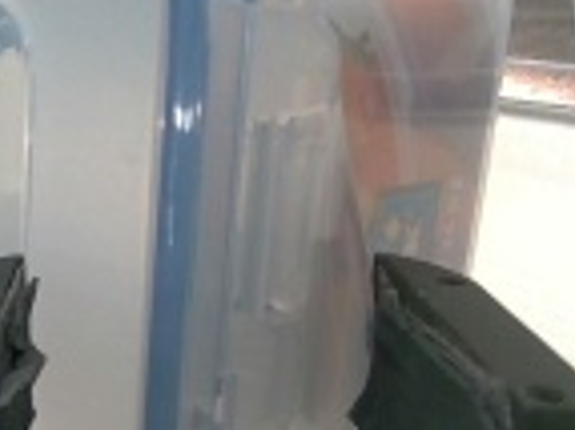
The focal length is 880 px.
camera to the spot at (303, 138) distance pls
(in centimetres) Roughly is fine. Reply in plain English. Answer: 9 centimeters or so.
From where this photo was taken, how far away is the container at (74, 74), in centimetres? Roughly is fine. Reply in plain English. Answer: Looks like 10 centimeters.
Work out how much farther the spot at (58, 182) lies from the camera than the spot at (211, 46) does. (in centimetres) Roughly is fine. Reply in plain English. Answer: Depth difference is 2 centimeters.
Any idea how far the spot at (303, 138) is from the spot at (58, 182), in centimetres? Roughly is fine. Reply in plain English. Answer: Somewhere around 3 centimeters.
Range to the spot at (275, 18), in centimetres? Roughly is fine. Reply in plain English. Answer: I'd say 9 centimeters.
how far away is the spot at (118, 287) from the camera in this shot
(in centimetres) Roughly is fine. Reply in plain English. Answer: 10 centimeters from the camera.
Could you tell me how far apart the spot at (396, 114) and the spot at (211, 46) really are, in centimetres? Roughly is fine. Reply in plain English. Answer: The distance is about 4 centimeters.
If I'm looking through this camera, how far away is the spot at (396, 114), in centimetres? Roughly is fine. Reply in plain English. Answer: Somewhere near 12 centimeters.
